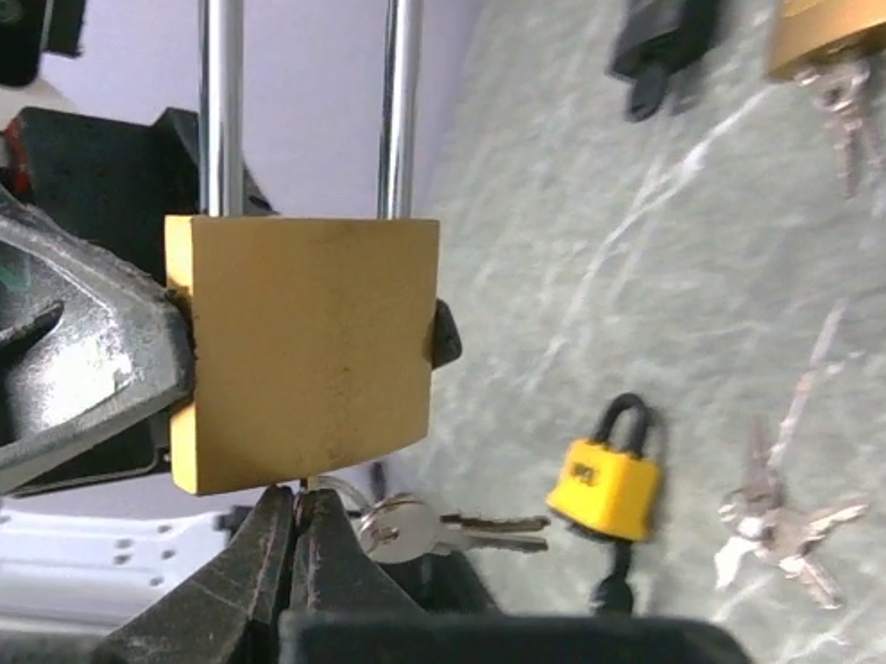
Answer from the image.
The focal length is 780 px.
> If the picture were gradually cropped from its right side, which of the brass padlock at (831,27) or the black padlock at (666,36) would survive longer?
the black padlock
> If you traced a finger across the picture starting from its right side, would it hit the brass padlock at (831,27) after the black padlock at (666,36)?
no
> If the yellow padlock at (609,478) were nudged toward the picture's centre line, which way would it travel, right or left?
left
